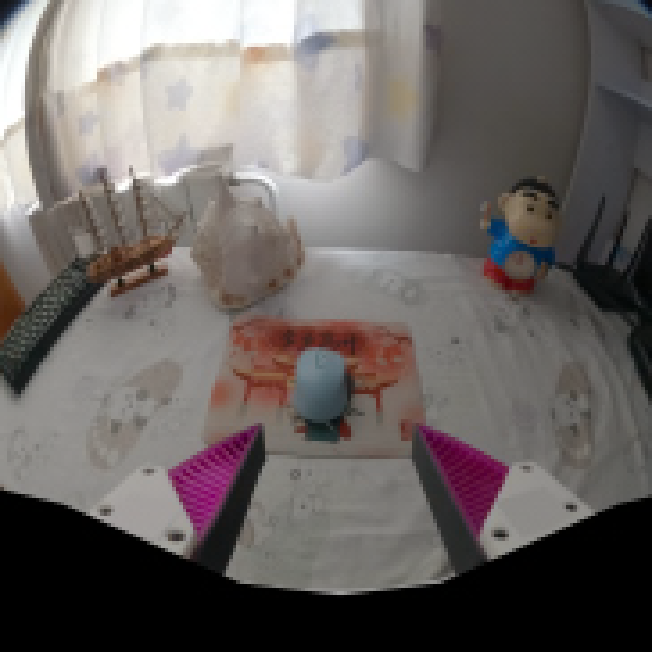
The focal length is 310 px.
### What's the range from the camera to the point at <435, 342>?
44.0 cm

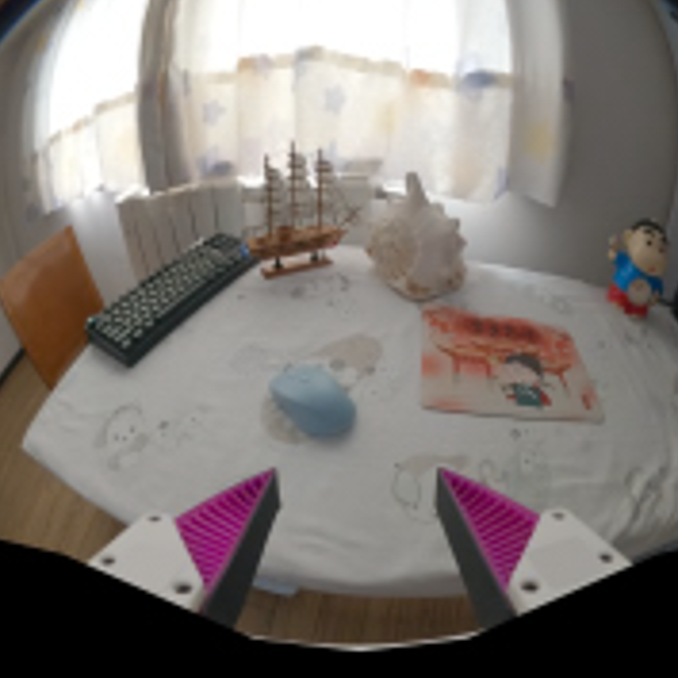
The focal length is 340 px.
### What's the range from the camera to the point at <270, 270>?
58.4 cm

